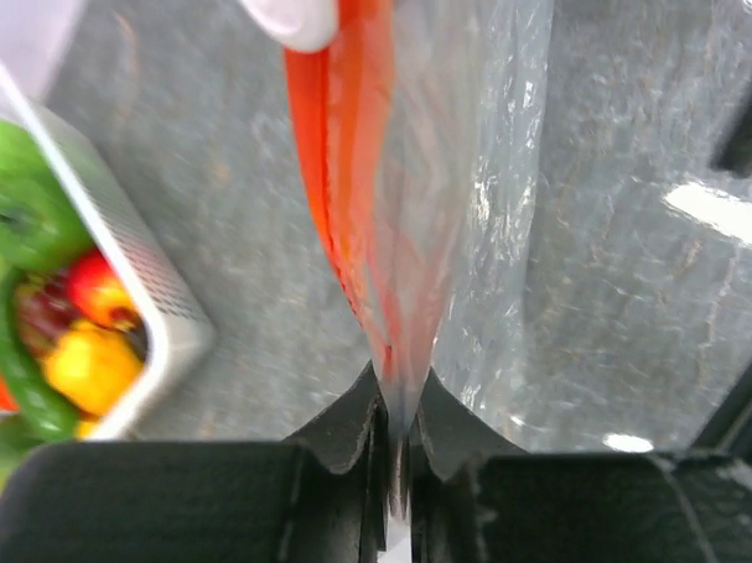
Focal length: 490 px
(1) How far does the hand have to reach forward to get level with the white basket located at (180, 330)?
Options: 548 mm | 275 mm | 1089 mm | 138 mm
Solution: 138 mm
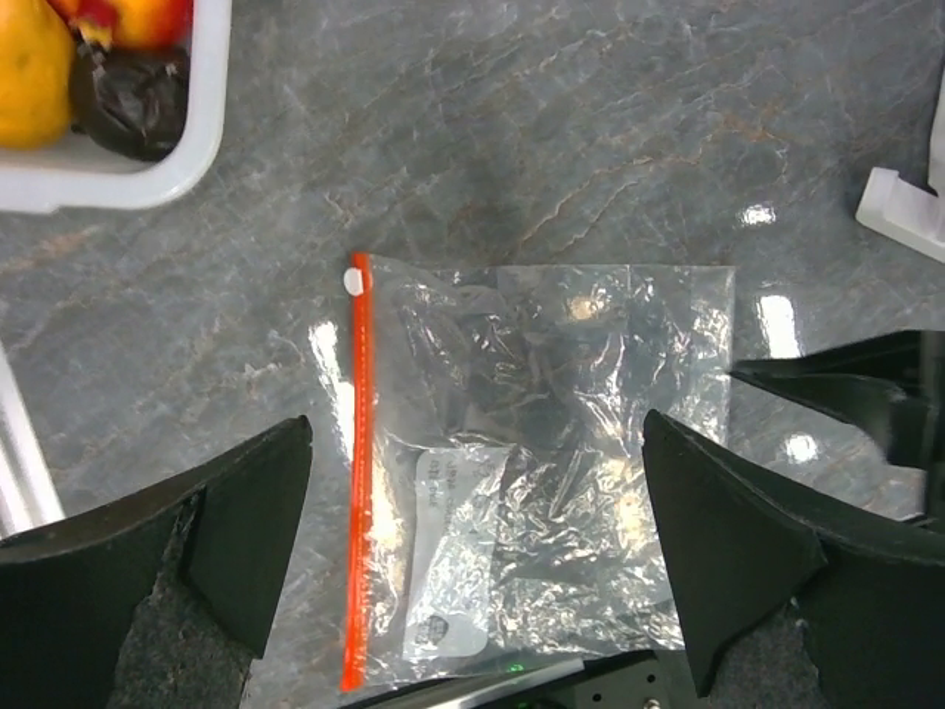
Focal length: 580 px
(2) How far does the hand have to reach forward to get level with the yellow fruit?
Options: 320 mm | 176 mm
Solution: 176 mm
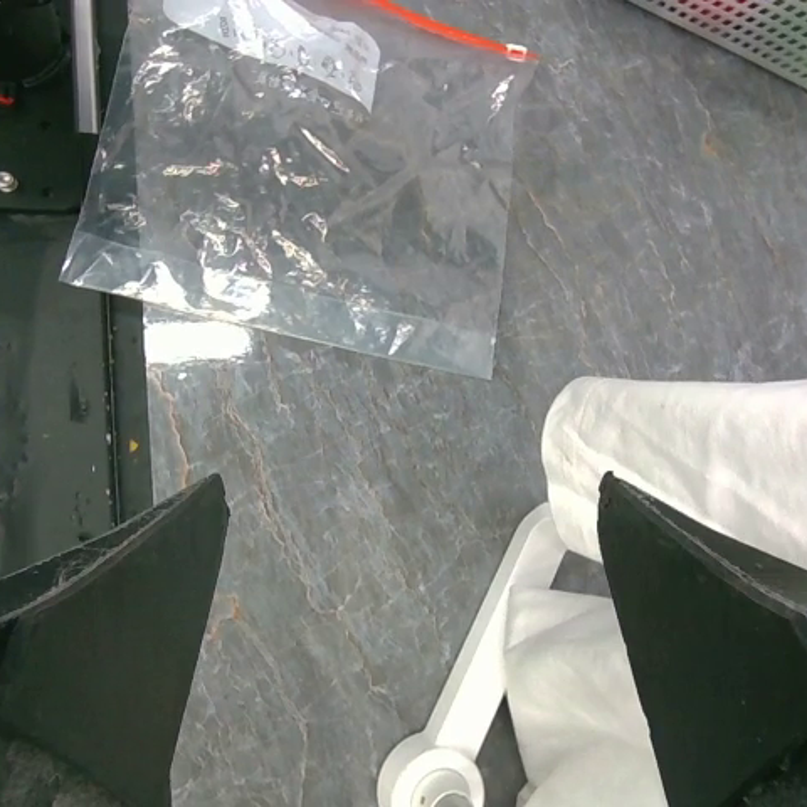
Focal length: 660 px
(3) How far does the hand have to reach forward to get level with the zipper?
Options: 1019 mm | 660 mm | 428 mm | 1572 mm
Solution: 428 mm
